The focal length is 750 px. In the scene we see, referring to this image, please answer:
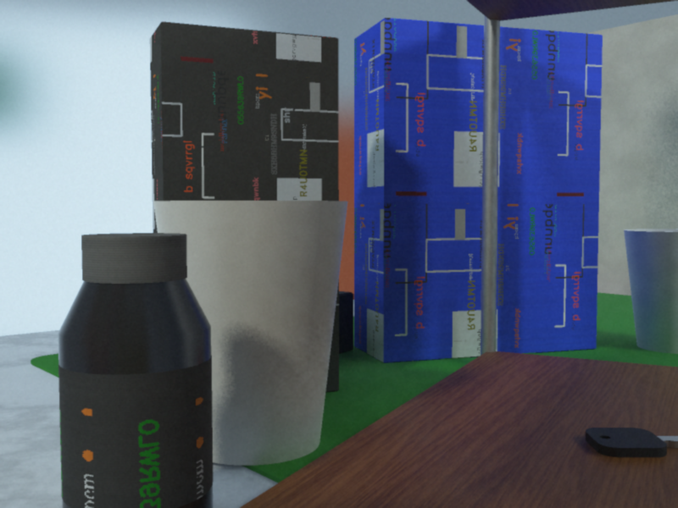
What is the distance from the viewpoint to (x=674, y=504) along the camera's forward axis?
0.732ft

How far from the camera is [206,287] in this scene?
272 mm

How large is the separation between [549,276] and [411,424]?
8.98 inches

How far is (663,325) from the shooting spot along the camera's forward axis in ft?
1.632

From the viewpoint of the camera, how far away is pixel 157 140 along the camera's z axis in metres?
0.367

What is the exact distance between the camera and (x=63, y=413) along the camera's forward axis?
8.29 inches

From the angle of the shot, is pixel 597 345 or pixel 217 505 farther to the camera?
pixel 597 345

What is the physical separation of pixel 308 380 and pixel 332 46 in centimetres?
18.2

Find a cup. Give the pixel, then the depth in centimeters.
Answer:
[263, 317], 27.2 centimeters

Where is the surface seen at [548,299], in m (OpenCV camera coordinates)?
(0.140, 0.030, 0.498)

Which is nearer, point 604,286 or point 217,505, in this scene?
point 217,505

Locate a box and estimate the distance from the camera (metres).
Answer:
(443, 190), 0.471 metres

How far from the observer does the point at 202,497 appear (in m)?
0.217

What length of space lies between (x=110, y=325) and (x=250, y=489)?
0.304 ft

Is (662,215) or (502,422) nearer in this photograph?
(502,422)

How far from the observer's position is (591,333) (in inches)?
20.06

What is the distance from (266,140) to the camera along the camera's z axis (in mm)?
372

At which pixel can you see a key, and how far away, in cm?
(629,442), 27.1 cm

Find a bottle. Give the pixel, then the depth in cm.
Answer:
[136,379], 20.2 cm

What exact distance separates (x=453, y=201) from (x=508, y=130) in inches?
2.36

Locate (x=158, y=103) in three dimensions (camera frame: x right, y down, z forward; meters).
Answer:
(-0.087, -0.072, 0.360)
